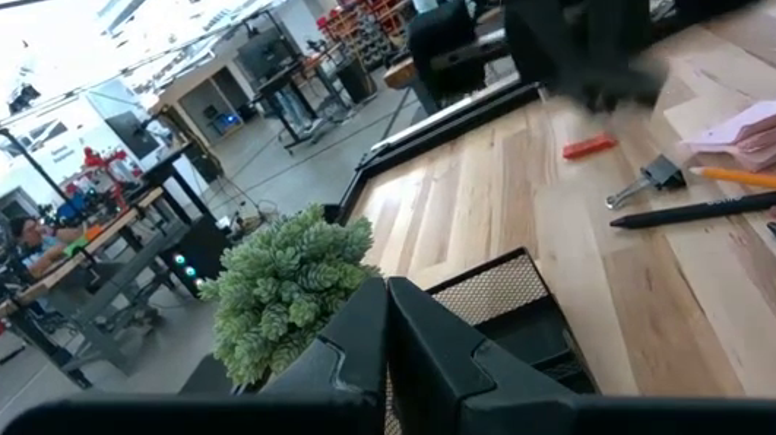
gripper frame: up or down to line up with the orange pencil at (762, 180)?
down

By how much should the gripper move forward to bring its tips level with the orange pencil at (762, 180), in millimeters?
202

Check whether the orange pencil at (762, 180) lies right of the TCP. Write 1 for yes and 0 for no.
1

